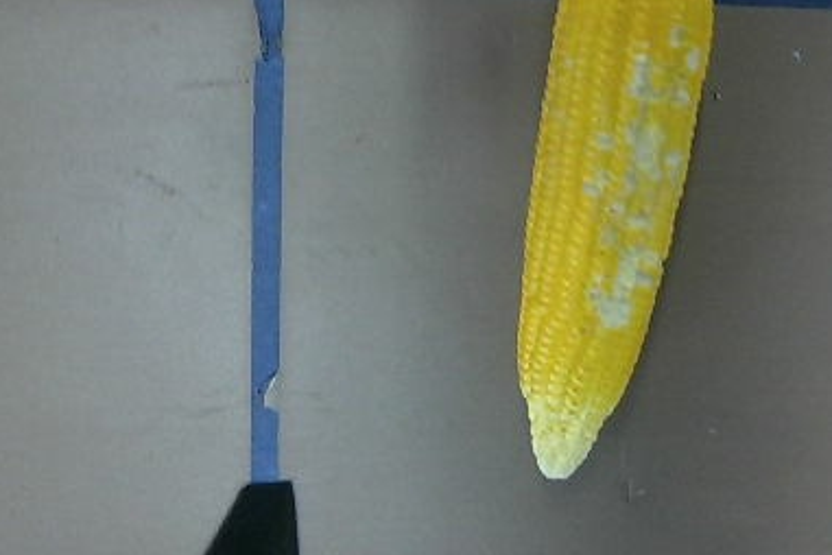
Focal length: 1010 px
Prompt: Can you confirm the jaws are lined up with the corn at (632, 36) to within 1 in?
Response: no

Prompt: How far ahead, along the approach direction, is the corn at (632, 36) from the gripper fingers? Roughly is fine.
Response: 0.17 m

